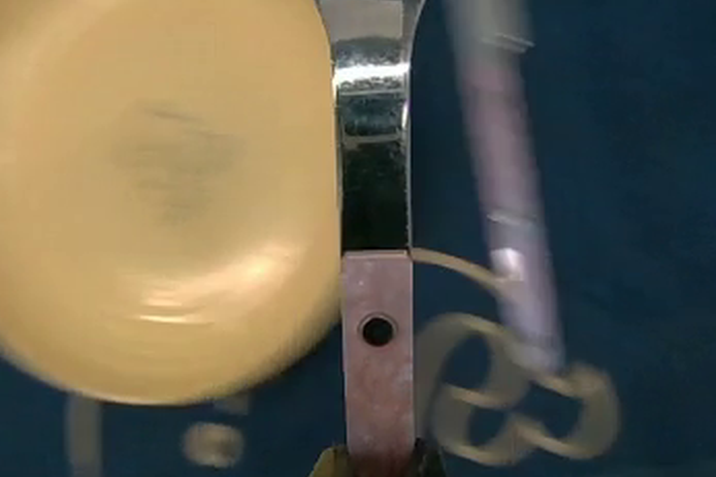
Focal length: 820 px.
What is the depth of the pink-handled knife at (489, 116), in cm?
32.0
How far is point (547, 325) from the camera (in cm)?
31.8
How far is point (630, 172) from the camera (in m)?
0.31
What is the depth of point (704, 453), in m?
0.31
